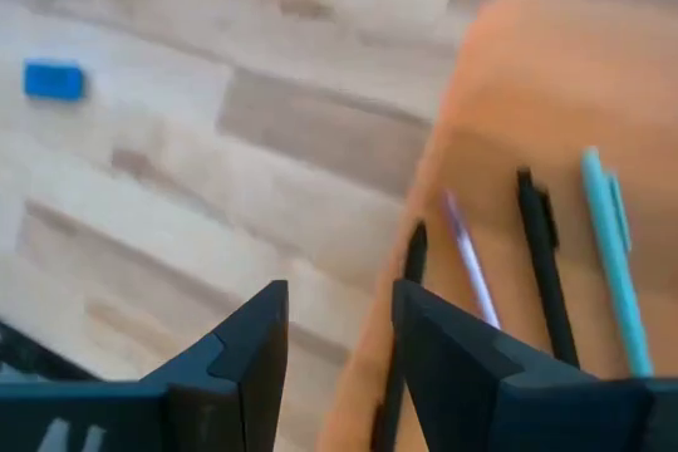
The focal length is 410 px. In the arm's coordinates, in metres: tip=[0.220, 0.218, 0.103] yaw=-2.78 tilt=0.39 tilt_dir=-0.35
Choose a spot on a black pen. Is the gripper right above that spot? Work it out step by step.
Black pen: at (534, 200)
Spot straight below the gripper: (390, 238)
Offset right in the image ≈ 0.068 m
Offset up in the image ≈ 0.022 m
Image right, in the arm's axes = (cos(yaw), sin(yaw)) = (cos(-2.78), sin(-2.78)) = (-0.935, -0.354)
Image up, in the arm's axes = (-sin(yaw), cos(yaw)) = (0.354, -0.935)
Move = offset right · image right + offset up · image up = 0.068 · (-0.935, -0.354) + 0.022 · (0.354, -0.935) = (-0.056, -0.045) m
Target = tip + move = (0.220, 0.218) + (-0.056, -0.045) = (0.164, 0.173) m
Distance to move = √((-0.056)² + (-0.045)²) = 0.072 m
Lined up (within 0.02 m)? 0.072 ≥ 0.02, so no
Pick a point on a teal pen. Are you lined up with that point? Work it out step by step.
Teal pen: at (602, 183)
Spot straight below the gripper: (390, 238)
Offset right in the image ≈ 0.096 m
Offset up in the image ≈ 0.030 m
Image right, in the arm's axes = (cos(yaw), sin(yaw)) = (cos(-2.78), sin(-2.78)) = (-0.935, -0.354)
Image up, in the arm's axes = (-sin(yaw), cos(yaw)) = (0.354, -0.935)
Move = offset right · image right + offset up · image up = 0.096 · (-0.935, -0.354) + 0.030 · (0.354, -0.935) = (-0.079, -0.062) m
Target = tip + move = (0.220, 0.218) + (-0.079, -0.062) = (0.141, 0.156) m
Distance to move = √((-0.079)² + (-0.062)²) = 0.100 m
Lined up (within 0.02 m)? 0.100 ≥ 0.02, so no
